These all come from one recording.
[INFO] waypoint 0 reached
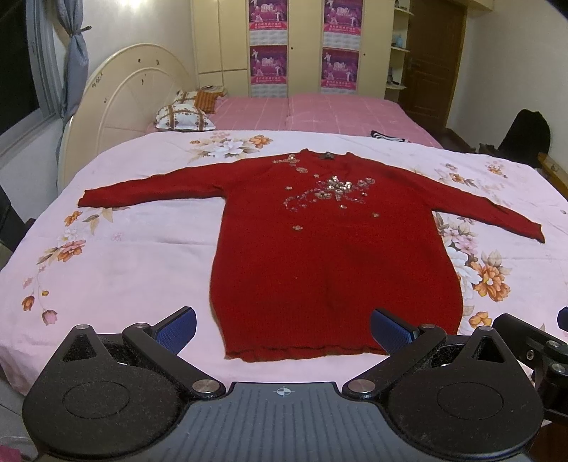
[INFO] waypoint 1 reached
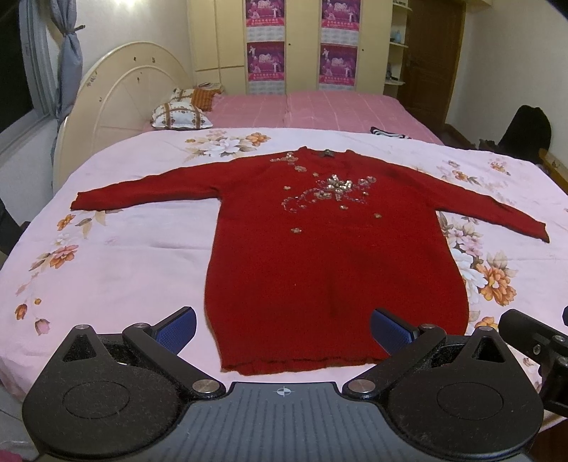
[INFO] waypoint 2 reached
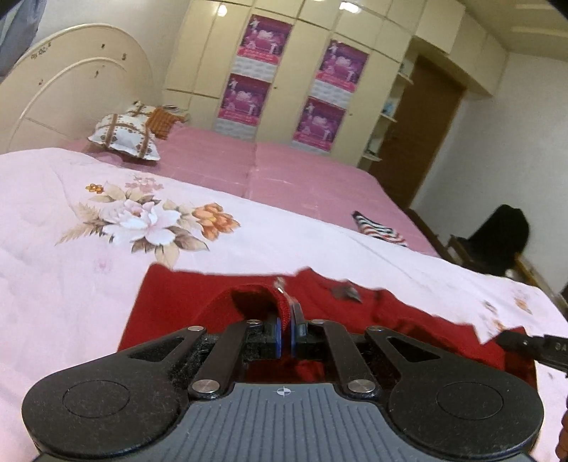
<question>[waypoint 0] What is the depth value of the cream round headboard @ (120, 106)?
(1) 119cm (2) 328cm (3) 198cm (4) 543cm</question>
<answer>1</answer>
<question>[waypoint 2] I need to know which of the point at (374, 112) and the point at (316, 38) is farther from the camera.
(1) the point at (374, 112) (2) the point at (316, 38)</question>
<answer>1</answer>
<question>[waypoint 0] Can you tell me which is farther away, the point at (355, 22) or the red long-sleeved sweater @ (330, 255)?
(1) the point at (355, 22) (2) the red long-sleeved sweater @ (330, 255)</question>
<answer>1</answer>
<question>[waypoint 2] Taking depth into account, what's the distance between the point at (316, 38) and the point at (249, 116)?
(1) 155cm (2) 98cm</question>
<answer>2</answer>
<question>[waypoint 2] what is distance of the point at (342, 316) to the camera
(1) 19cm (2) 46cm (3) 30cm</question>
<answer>3</answer>
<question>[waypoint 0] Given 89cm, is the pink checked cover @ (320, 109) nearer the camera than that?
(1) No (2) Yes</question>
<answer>1</answer>
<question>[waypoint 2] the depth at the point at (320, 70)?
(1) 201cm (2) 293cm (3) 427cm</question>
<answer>1</answer>
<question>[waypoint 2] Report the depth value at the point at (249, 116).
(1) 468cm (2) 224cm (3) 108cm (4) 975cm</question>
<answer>2</answer>
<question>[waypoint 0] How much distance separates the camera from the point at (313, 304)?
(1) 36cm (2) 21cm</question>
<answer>1</answer>
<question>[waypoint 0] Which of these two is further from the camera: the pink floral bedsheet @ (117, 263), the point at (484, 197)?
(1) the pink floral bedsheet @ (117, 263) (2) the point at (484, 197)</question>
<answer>2</answer>
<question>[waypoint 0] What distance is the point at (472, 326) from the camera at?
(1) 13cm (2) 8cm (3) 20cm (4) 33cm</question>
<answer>4</answer>
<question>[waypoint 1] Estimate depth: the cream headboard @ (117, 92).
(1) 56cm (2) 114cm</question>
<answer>2</answer>
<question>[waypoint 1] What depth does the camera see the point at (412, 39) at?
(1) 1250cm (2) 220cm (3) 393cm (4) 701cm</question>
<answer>2</answer>
